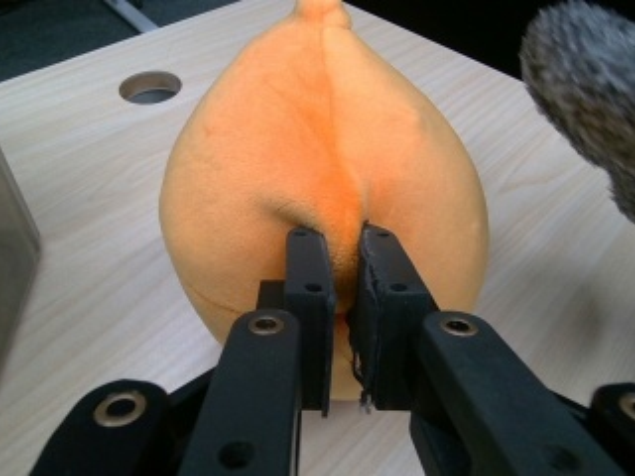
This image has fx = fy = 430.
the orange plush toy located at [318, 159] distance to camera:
107 mm.
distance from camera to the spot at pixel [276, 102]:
112 mm.
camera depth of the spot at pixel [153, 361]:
200 mm.
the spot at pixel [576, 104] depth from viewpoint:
145 mm.
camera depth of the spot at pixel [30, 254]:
223 mm.
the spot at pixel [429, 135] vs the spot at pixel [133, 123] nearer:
The spot at pixel [429, 135].
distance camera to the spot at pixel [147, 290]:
224 mm.
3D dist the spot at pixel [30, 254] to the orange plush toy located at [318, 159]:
194 mm.
